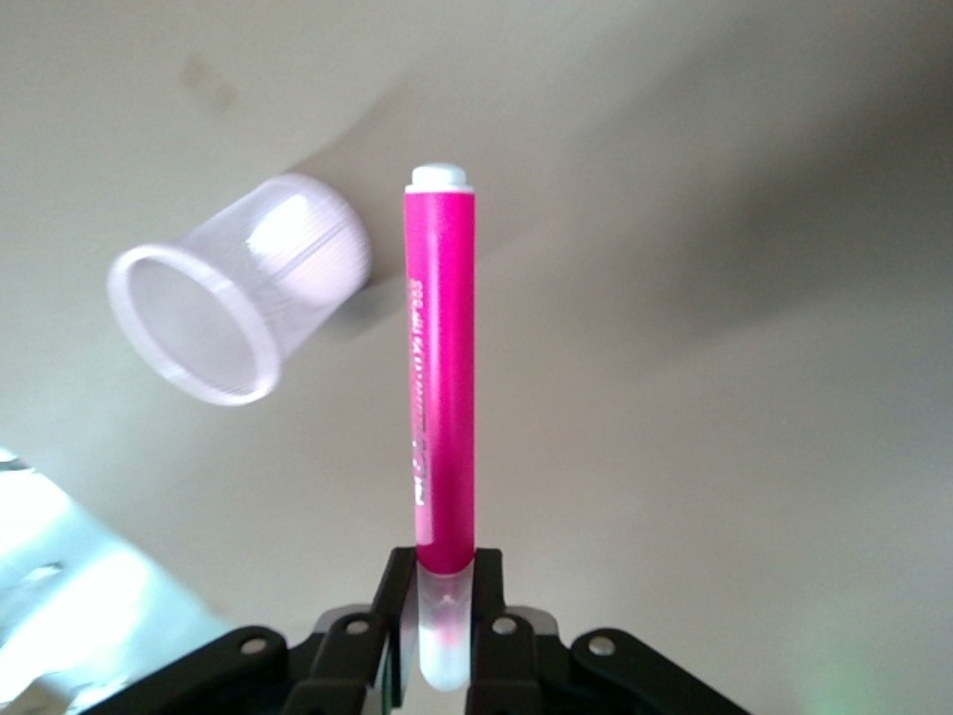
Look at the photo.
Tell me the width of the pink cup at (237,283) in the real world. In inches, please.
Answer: About 2.9 inches across.
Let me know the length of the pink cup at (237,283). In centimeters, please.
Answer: It's about 13.1 centimeters long.
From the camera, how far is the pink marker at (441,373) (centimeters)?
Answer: The camera is 12.5 centimeters from the pink marker at (441,373).
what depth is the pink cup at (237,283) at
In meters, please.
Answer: Its depth is about 0.249 meters.
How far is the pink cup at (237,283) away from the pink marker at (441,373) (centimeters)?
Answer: Roughly 16.1 centimeters.
